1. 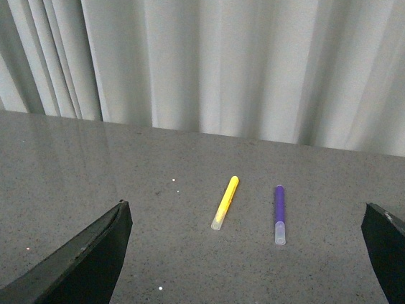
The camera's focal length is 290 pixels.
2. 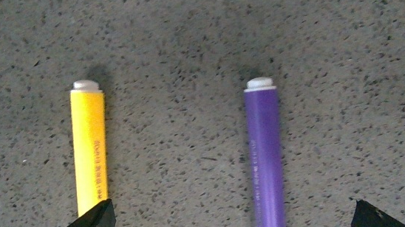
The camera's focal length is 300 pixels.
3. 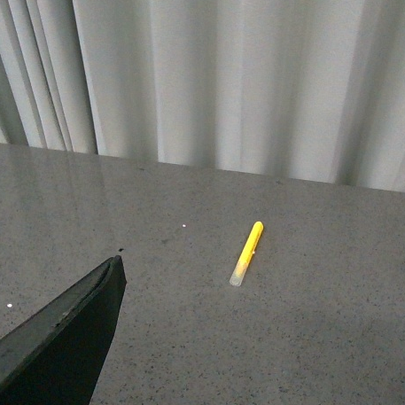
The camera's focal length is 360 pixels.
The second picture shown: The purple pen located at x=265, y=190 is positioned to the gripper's right.
